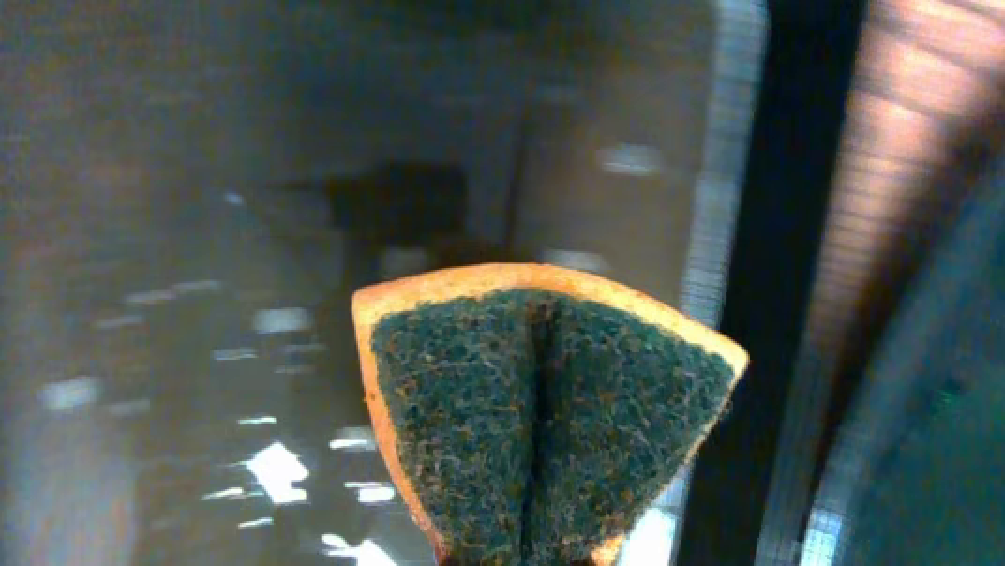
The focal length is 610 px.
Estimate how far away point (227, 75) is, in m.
0.125
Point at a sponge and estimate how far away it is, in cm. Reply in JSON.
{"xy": [550, 383], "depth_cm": 8.4}
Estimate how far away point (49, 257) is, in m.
0.126
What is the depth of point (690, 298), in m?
0.155
